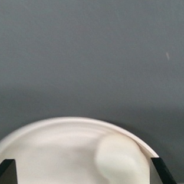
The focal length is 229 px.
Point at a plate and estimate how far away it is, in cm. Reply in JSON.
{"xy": [55, 179], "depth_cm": 24.1}
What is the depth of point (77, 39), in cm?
21.9
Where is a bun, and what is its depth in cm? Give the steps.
Location: (121, 169)
Opposite edges: (105, 178), (145, 157)
Size in the image = sqrt((145 - 105)**2 + (178 - 157)**2) = 45 px
Actual size ~ 4.2 cm
Distance from the camera = focal length * actual size / size in the image = 229 * 4.2 / 45 = 21.4 cm
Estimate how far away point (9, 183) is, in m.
0.14
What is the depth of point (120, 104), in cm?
22.9
